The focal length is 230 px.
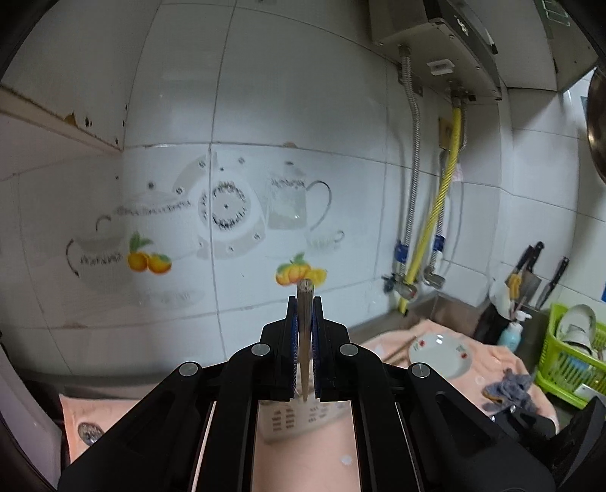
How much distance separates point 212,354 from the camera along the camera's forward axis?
35.0 cm

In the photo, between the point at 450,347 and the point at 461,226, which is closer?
the point at 450,347

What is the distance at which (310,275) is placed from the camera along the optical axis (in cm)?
40.9

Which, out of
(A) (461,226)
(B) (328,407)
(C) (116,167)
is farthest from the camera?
(A) (461,226)

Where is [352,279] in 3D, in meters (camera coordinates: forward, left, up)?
(0.465, -0.095, -0.069)

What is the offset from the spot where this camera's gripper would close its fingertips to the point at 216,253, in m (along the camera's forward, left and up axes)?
(0.185, 0.126, 0.022)

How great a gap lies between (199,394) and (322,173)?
1.169 ft

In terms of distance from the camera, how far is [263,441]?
0.986 feet

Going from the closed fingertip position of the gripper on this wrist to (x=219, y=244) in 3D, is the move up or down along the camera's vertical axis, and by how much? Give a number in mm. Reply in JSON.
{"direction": "up", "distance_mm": 35}

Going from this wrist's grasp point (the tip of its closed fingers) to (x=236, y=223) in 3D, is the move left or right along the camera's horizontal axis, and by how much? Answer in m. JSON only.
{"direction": "left", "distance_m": 0.096}

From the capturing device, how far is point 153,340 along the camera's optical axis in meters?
0.29

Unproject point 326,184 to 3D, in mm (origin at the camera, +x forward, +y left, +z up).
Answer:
(376, -34, 101)

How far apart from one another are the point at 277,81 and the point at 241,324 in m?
0.39

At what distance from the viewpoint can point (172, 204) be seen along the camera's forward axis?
26.8cm

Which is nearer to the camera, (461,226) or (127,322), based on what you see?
(127,322)

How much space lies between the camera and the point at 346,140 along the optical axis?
0.37 m

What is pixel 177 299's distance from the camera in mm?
300

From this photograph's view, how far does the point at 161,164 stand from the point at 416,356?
2.204 feet

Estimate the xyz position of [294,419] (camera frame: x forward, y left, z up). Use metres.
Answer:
(0.296, 0.017, -0.278)

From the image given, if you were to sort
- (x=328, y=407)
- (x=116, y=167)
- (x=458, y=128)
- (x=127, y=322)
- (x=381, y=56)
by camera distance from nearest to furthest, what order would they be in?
(x=116, y=167) < (x=127, y=322) < (x=328, y=407) < (x=381, y=56) < (x=458, y=128)

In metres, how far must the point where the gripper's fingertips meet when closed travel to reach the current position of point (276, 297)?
0.26

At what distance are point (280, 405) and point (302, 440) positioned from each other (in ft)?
0.45

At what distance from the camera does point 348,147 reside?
37.9cm

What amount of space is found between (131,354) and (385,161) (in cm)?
59.0

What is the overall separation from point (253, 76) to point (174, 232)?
0.818 feet

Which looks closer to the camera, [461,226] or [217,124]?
[217,124]

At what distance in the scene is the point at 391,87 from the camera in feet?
1.29
